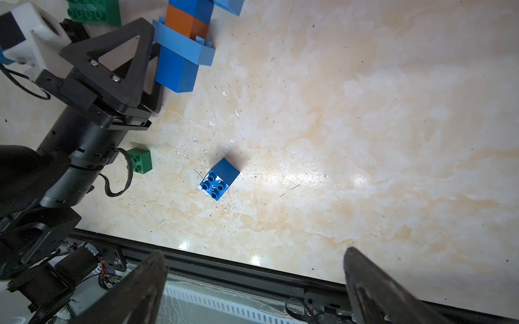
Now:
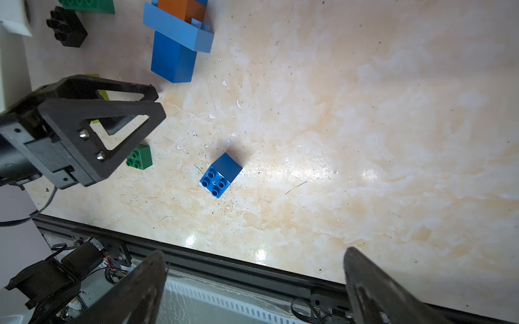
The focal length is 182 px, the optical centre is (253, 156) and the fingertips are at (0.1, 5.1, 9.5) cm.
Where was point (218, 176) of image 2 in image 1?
[217, 179]
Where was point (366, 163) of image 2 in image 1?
[353, 168]
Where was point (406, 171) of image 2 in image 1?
[387, 174]
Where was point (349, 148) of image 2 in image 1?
[337, 154]
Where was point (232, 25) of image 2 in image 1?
[232, 42]
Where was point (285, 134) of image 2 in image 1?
[279, 141]
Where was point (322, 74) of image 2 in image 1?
[313, 87]
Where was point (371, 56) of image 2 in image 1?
[355, 73]
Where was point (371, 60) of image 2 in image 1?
[355, 77]
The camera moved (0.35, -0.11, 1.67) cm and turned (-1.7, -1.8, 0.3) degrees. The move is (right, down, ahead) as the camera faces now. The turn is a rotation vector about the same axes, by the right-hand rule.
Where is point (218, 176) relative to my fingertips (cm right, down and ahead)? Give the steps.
In image 1: (217, 179)
Lens distortion: small
Corrected for the turn = (217, 179) rotated by (1.7, 1.8, -0.3) degrees = (223, 174)
Shift in x = 223 - 218 = 5 px, too small to triangulate
Estimated depth ≈ 21.7 cm
Right of the camera = (x - centre x) · depth / focal length = (218 - 253) · 21.7 / 182 = -4.2 cm
Down from the camera = (y - centre y) · depth / focal length = (176 - 156) · 21.7 / 182 = 2.4 cm
Offset = (right, down, depth) - fingertips = (-4.2, 2.4, 21.7) - (0.1, 5.1, 9.5) = (-4.3, -2.7, 12.2) cm
Is that point where the fingertips would close? no
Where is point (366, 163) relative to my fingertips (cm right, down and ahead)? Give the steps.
In image 1: (353, 168)
Lens distortion: small
Corrected for the turn = (353, 168) rotated by (1.7, 1.8, -0.3) degrees = (360, 162)
Shift in x = 360 - 366 = -6 px, too small to triangulate
Estimated depth ≈ 19.4 cm
Right of the camera = (x - centre x) · depth / focal length = (366 - 253) · 19.4 / 182 = 12.0 cm
Down from the camera = (y - centre y) · depth / focal length = (163 - 156) · 19.4 / 182 = 0.7 cm
Offset = (right, down, depth) - fingertips = (12.0, 0.7, 19.4) - (0.1, 5.1, 9.5) = (11.9, -4.4, 9.9) cm
Is that point where the fingertips would close? no
